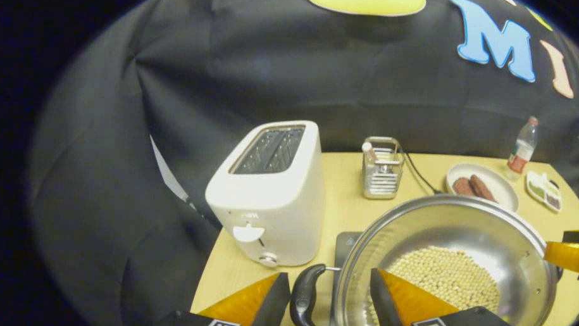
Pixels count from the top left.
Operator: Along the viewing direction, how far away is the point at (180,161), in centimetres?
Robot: 72.6 cm.
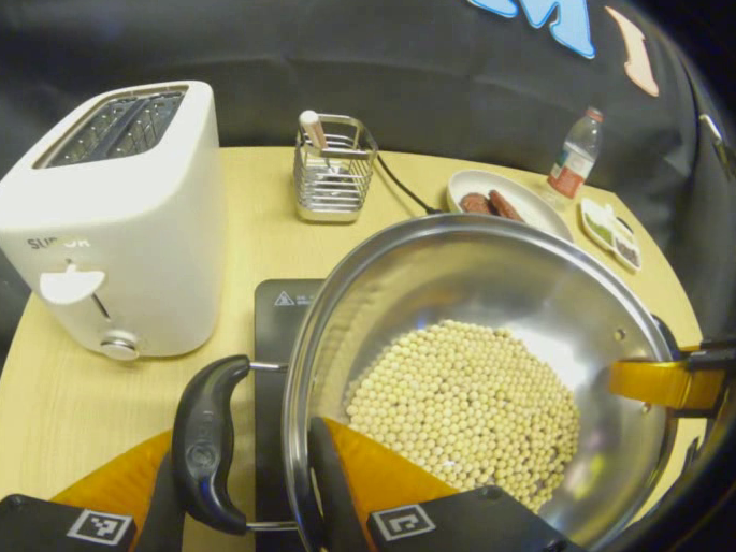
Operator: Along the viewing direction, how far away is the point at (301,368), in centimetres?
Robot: 13.2 cm.
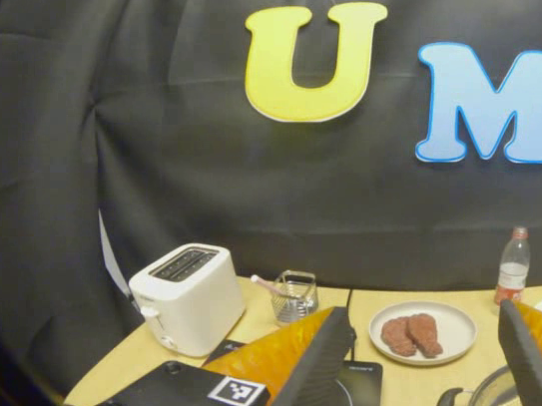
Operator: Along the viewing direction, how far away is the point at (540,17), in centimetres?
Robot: 40.1 cm.
